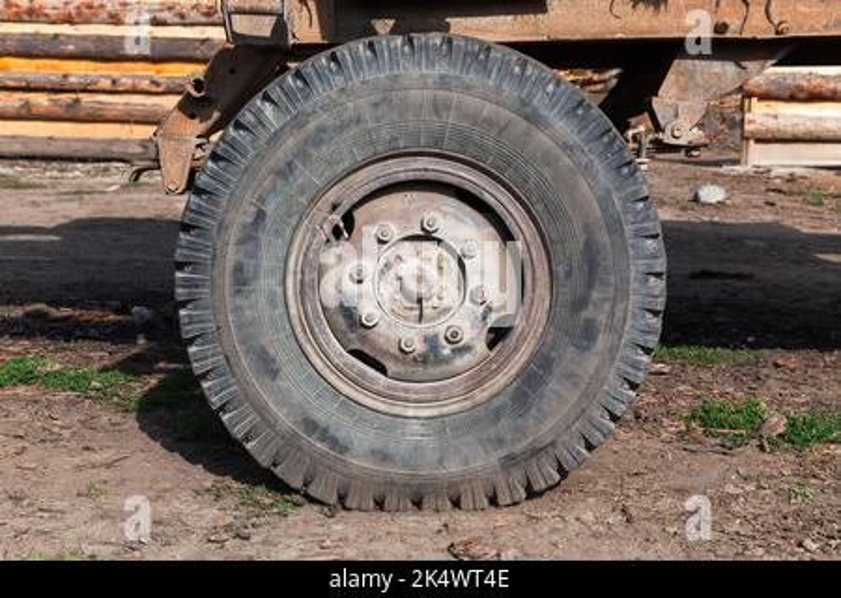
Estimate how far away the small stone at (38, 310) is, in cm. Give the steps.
Endpoints: (23, 311), (57, 311)
True span ~ 18.9 cm
Apparent span = 57 - 23 = 34 px
Focal length ~ 1430 px
Distance = focal length * true span / apparent span = 1430 * 18.9 / 34 = 794.9 cm
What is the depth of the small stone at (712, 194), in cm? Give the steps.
Endpoints: (693, 195), (728, 195)
True span ~ 30.1 cm
Apparent span = 728 - 693 = 35 px
Distance = focal length * true span / apparent span = 1430 * 30.1 / 35 = 1229.8 cm
